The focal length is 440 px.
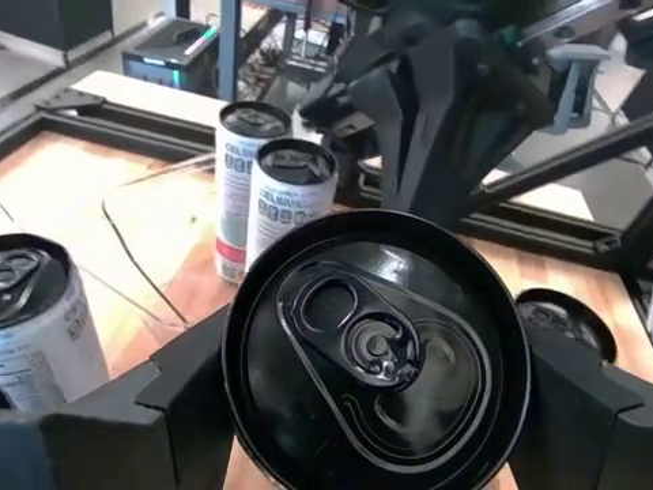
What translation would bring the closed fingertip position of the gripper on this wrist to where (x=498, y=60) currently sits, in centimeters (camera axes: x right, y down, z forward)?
(5.0, -8.5, 4.5)

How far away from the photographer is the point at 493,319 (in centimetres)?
8.5

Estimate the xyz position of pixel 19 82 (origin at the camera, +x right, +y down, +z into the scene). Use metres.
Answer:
(-1.608, -0.852, 2.298)

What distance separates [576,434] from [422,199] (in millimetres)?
106

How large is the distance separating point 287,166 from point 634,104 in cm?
346.5

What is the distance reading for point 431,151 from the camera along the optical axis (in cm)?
16.1

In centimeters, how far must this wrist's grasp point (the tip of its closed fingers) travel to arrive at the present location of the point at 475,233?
45.3

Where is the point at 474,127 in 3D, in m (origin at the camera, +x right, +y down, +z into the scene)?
(0.057, -0.045, 0.170)

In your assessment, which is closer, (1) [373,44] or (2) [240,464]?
(1) [373,44]

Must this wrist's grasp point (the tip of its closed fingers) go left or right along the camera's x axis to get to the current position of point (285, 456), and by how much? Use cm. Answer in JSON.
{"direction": "left", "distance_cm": 1.8}

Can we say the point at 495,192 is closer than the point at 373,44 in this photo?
No

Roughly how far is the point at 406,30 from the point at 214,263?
0.989 feet

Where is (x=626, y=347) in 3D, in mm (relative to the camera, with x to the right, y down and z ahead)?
(303, 104, 439)

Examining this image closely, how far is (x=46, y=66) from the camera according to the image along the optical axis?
2474mm

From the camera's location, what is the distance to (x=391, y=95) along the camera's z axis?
18.1 cm

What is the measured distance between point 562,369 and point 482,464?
0.021 m

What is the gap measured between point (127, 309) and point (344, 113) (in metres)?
0.255

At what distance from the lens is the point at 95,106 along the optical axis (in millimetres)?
568

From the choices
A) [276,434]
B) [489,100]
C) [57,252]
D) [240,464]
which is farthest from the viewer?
[240,464]

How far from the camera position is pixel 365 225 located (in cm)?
9.1

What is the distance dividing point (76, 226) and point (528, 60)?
0.421 metres

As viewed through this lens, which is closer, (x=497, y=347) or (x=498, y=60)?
(x=497, y=347)

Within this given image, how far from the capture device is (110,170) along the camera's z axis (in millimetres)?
506

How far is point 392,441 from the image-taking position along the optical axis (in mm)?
77

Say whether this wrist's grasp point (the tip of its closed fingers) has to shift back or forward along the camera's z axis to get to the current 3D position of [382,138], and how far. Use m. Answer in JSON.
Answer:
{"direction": "forward", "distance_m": 0.076}

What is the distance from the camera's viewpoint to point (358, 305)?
0.085 meters

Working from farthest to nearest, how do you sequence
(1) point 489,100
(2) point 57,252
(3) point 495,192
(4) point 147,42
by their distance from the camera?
(4) point 147,42 > (3) point 495,192 > (2) point 57,252 > (1) point 489,100
